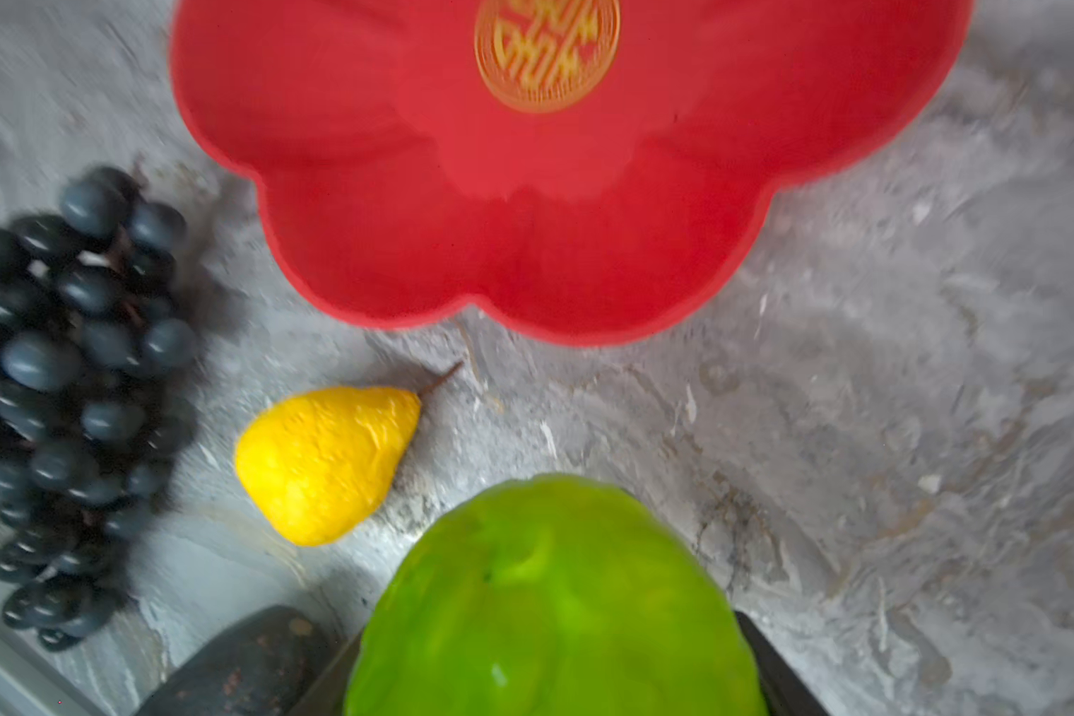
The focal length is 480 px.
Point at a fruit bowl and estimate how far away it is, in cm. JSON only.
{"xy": [524, 136], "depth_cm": 19.1}
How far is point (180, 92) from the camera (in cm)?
16.7
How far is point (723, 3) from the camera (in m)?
0.173
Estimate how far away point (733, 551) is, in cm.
16.9
